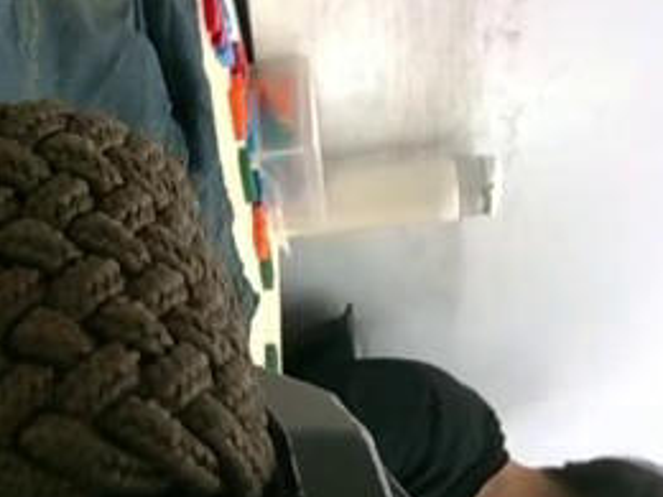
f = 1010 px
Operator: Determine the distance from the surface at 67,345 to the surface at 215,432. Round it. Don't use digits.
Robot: one centimetre
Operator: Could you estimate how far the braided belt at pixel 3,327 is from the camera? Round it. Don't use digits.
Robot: six centimetres
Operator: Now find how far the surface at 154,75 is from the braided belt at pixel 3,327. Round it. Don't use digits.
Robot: thirty-five centimetres
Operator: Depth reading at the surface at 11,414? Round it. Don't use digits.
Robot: six centimetres
